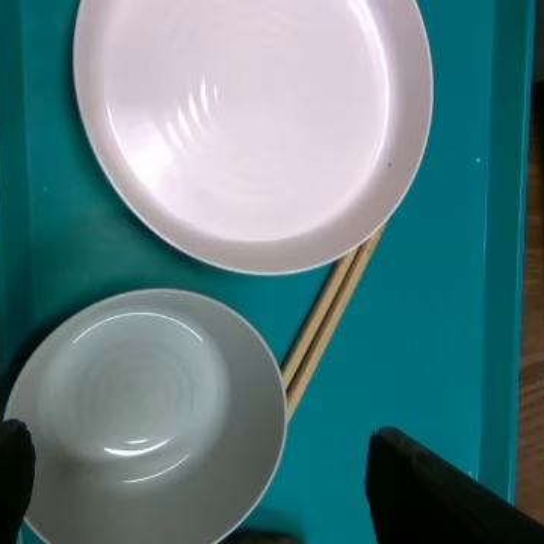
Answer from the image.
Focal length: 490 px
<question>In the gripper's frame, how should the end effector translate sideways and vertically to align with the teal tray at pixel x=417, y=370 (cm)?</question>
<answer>13.2 cm to the right; 11.4 cm down</answer>
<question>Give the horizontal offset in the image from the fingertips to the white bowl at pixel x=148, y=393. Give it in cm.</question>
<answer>2.6 cm to the left</answer>
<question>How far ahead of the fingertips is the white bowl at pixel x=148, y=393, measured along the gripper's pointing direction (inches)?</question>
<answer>~4.9 in</answer>
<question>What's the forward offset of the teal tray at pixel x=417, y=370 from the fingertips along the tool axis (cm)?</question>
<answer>~17.3 cm</answer>
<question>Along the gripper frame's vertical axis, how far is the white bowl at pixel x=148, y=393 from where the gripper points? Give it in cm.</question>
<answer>9.0 cm down</answer>
